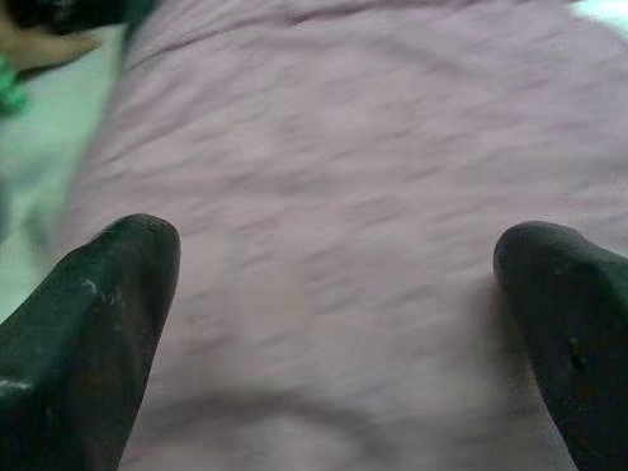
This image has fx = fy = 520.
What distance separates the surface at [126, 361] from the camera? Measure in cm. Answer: 7.7 cm
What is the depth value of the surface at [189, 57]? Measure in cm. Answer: 21.5 cm
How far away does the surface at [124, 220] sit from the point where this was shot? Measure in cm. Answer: 9.3 cm
